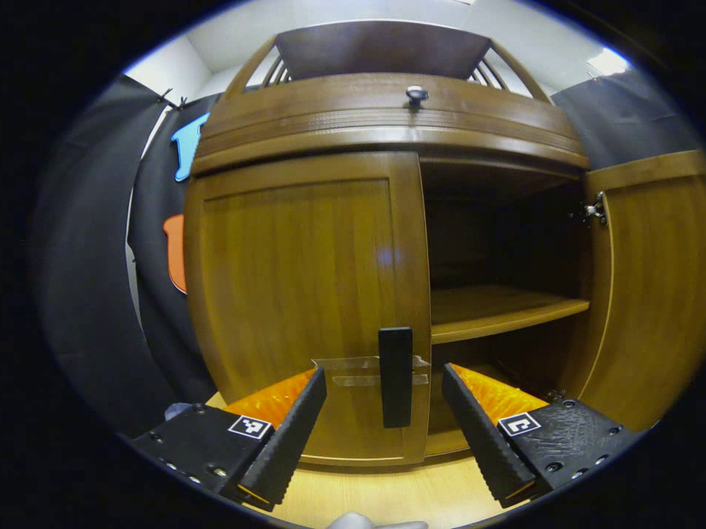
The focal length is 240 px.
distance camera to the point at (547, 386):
25.7 cm
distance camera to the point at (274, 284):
21.6 cm
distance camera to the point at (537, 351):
31.5 cm
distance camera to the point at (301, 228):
21.2 cm
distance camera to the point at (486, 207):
50.4 cm
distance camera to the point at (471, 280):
51.3 cm
